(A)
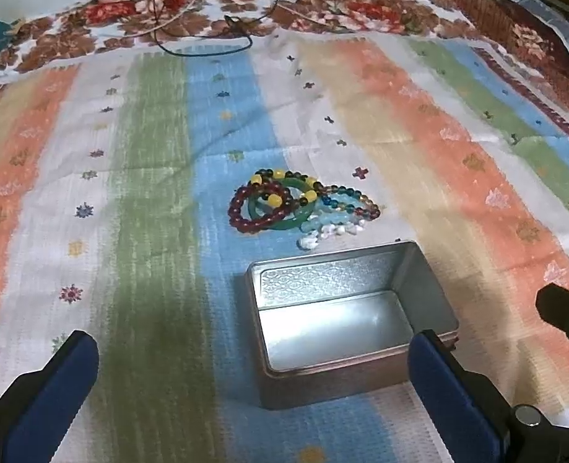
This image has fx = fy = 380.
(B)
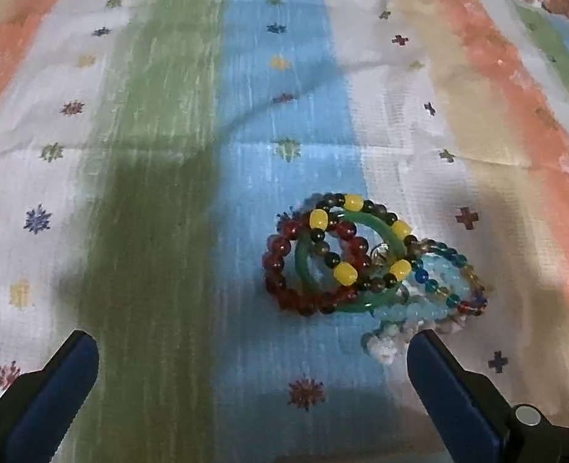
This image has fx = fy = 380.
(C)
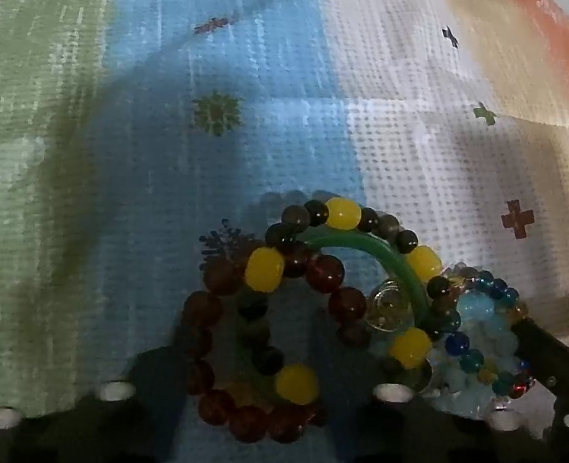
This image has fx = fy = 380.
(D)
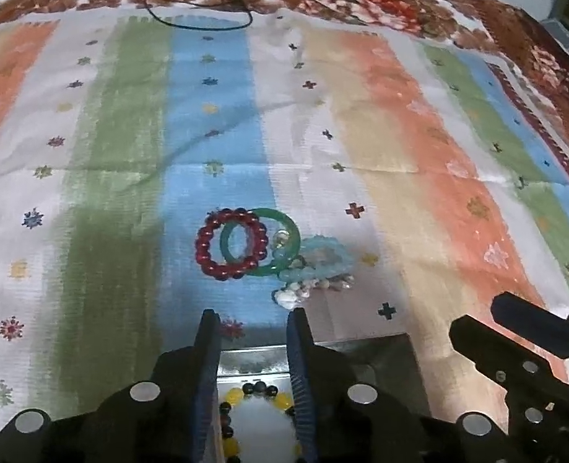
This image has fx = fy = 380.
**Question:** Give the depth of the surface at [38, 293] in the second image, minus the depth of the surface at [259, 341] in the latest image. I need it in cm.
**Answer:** -8.9 centimeters

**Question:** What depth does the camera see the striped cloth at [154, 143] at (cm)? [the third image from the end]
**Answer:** 27.7 centimeters

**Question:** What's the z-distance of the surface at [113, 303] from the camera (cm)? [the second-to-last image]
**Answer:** 12.9 centimeters

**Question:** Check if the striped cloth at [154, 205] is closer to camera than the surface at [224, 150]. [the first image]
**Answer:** Yes

